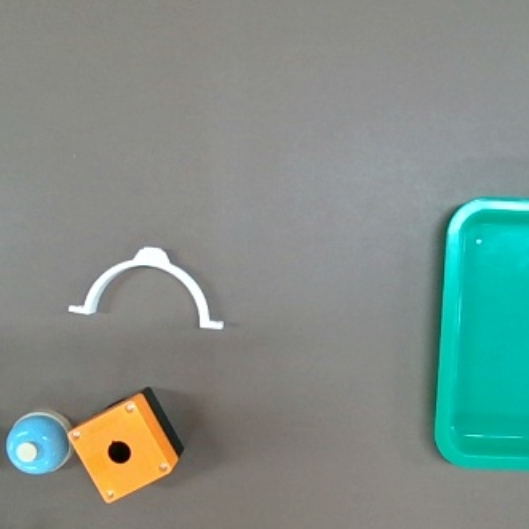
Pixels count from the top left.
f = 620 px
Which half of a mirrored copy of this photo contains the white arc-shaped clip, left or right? Right.
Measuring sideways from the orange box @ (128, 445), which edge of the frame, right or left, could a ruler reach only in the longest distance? Right.
